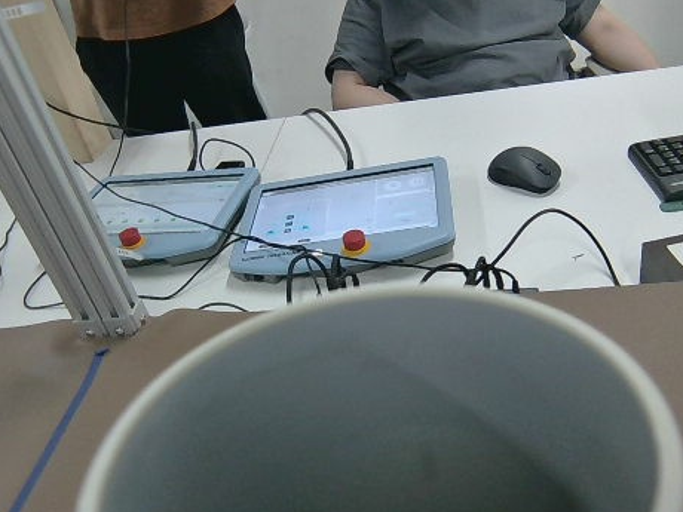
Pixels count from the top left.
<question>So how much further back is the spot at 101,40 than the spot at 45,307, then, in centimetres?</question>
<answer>64.8</answer>
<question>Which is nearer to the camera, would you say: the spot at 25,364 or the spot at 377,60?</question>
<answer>spot at 25,364</answer>
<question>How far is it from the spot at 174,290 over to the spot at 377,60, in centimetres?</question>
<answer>78.5</answer>
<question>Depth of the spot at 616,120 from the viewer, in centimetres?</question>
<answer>106.4</answer>
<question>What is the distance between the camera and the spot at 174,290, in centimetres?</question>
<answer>93.3</answer>
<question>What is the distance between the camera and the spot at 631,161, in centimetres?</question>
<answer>96.2</answer>
